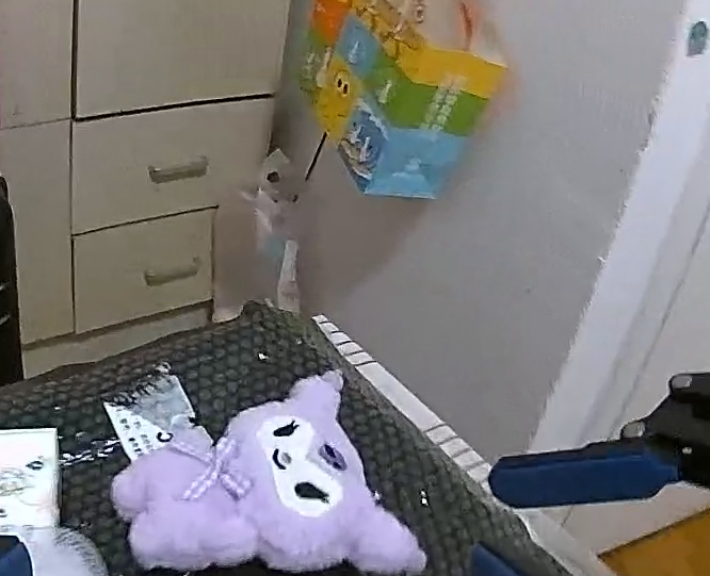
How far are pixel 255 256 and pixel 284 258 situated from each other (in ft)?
0.22

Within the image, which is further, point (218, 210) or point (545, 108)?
point (218, 210)

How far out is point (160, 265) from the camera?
1267 millimetres

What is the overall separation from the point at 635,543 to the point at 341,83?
872mm

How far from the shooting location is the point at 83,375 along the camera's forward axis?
36.7 centimetres

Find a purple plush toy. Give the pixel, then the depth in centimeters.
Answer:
(274, 493), 29.1 centimeters

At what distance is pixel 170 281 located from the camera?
1.30m

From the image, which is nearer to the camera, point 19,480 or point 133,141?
point 19,480

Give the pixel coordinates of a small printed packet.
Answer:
(151,424)

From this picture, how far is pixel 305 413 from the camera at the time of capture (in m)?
0.33

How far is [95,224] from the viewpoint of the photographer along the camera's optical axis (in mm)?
1145

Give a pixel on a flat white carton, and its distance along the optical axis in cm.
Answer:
[2,488], 27.9 cm

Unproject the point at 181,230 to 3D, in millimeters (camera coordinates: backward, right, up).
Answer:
(-1260, -277, 95)

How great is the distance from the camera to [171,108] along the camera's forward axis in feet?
3.70

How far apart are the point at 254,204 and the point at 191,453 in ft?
3.10

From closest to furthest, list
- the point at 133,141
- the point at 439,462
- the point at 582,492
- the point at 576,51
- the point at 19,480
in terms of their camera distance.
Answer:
the point at 582,492 < the point at 19,480 < the point at 439,462 < the point at 576,51 < the point at 133,141

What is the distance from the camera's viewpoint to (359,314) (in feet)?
3.86

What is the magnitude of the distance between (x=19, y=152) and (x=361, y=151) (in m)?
0.47

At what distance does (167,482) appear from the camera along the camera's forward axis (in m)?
0.29

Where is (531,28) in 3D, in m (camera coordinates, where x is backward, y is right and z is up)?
(-0.809, 0.193, 0.279)
